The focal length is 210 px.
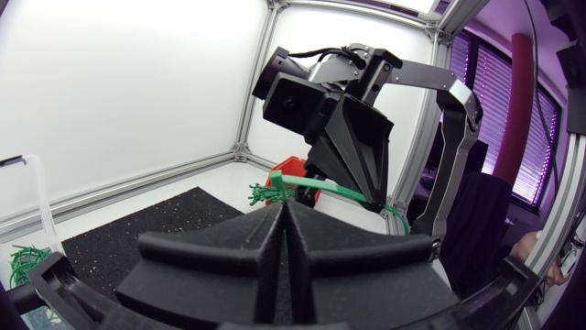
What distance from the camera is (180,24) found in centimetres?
45.9

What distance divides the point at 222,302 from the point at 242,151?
913 millimetres

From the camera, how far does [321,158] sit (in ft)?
0.504

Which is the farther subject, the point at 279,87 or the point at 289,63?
the point at 289,63

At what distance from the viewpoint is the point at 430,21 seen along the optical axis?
0.527 metres

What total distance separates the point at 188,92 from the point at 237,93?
0.270 meters

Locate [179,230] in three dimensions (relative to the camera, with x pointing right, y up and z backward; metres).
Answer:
(-0.227, -0.176, -0.387)

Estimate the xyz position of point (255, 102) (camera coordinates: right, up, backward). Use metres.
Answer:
(-0.132, 0.211, -0.907)

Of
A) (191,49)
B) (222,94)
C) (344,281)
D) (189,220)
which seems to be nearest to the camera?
(344,281)

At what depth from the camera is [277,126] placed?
2.907ft

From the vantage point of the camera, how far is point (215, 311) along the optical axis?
2.9cm

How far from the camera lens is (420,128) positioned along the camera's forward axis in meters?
0.641

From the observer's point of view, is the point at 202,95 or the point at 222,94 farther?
the point at 222,94

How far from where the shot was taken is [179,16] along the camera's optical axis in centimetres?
44.2

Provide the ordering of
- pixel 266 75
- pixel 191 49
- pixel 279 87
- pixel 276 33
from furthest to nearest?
pixel 276 33 → pixel 191 49 → pixel 266 75 → pixel 279 87

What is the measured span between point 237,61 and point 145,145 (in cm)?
47.6

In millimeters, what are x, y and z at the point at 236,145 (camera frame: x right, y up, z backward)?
(-216, 19, -924)

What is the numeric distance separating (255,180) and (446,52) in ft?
2.947

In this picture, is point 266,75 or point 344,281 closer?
point 344,281

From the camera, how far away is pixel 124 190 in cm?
41.6

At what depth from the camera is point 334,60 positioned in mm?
225

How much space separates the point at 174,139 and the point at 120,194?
25.4 cm

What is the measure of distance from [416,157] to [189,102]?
820 mm
